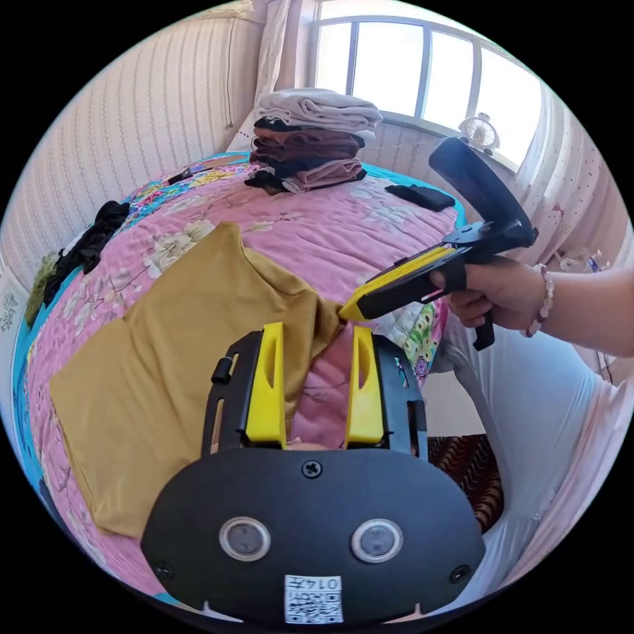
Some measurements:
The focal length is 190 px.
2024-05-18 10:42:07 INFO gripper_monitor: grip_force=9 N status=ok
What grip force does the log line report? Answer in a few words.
9 N
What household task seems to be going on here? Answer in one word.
Folding
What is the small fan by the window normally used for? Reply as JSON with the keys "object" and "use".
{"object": "fan", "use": "moving air to cool people or a room"}
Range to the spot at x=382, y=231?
317 millimetres
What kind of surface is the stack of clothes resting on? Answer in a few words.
A bed with a pink floral quilt
